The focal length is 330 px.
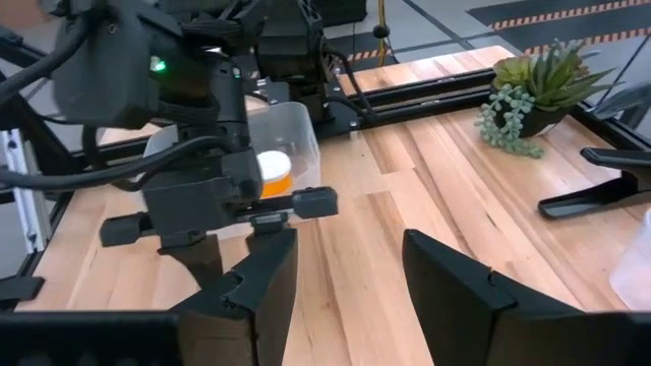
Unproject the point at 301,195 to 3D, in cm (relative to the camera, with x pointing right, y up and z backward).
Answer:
(-1.6, -0.8, -24.5)

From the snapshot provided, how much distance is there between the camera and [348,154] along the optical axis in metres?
0.464

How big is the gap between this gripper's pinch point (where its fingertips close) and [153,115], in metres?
0.145

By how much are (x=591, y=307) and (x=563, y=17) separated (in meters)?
3.359

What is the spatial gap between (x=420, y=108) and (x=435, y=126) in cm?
3.7

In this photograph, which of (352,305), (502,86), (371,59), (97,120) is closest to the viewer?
(97,120)

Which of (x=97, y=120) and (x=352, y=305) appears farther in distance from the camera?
(x=352, y=305)

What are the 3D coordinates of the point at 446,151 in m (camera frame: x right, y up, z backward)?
(0.165, 0.045, -0.445)

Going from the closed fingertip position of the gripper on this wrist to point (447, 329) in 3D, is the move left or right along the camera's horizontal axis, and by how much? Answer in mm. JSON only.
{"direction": "right", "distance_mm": 19}

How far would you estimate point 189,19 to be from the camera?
22.6cm

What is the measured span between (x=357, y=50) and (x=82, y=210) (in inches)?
98.37

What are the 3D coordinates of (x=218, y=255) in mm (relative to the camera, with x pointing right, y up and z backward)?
(-89, -59, -278)

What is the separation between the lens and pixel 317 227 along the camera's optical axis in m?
0.378

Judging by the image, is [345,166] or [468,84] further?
[468,84]

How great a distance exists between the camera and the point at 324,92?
461mm

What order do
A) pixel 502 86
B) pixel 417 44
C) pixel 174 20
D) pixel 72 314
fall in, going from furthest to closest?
pixel 417 44 → pixel 502 86 → pixel 174 20 → pixel 72 314

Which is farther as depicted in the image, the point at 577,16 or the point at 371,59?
the point at 577,16

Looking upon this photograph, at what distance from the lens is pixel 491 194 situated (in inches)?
15.10

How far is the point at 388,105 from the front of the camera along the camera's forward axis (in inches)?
21.00

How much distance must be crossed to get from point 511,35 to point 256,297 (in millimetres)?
3194

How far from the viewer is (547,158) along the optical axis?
0.416m

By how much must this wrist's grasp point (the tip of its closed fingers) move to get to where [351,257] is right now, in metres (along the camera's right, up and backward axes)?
(0.018, -0.057, -0.236)

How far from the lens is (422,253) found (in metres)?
0.089

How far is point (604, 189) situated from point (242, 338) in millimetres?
434

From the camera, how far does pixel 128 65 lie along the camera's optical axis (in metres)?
0.169

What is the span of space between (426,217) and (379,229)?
2.17 inches

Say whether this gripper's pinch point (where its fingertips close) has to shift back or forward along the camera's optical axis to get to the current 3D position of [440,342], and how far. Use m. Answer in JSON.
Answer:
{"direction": "back", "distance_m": 0.029}
